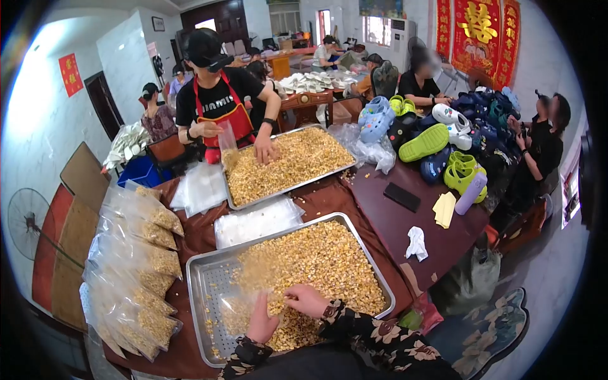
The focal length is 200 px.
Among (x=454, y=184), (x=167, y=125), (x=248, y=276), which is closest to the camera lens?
(x=248, y=276)

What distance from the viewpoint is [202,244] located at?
66.6 centimetres

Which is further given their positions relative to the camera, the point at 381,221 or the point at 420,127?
the point at 420,127

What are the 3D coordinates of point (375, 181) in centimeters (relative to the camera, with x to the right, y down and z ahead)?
(35.6, 0.0, 83.0)

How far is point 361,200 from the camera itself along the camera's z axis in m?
0.74

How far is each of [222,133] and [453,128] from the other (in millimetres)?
1162

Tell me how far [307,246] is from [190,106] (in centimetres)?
78.6

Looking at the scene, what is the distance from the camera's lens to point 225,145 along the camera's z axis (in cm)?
80.3

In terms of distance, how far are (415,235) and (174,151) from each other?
2.21 metres

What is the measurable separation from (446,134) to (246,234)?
3.218 ft

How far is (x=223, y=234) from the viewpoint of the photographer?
666 millimetres

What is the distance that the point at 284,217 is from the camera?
0.71 metres

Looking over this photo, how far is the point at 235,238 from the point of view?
2.136ft

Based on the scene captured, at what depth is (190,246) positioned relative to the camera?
66.3cm

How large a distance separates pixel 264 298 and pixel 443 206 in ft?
2.57

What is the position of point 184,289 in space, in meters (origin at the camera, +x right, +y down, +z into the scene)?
(-0.401, 0.391, 0.537)

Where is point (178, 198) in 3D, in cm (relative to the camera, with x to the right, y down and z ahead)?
(-57.8, 8.6, 82.9)

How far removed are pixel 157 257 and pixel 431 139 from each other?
124.1cm

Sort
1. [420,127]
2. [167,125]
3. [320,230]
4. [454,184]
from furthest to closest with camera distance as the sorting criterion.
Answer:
[167,125] > [420,127] > [454,184] > [320,230]

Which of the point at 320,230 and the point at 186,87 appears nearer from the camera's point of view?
the point at 320,230

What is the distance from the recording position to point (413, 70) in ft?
4.64

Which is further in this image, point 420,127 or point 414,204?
point 420,127

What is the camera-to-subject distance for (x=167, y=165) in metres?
2.09
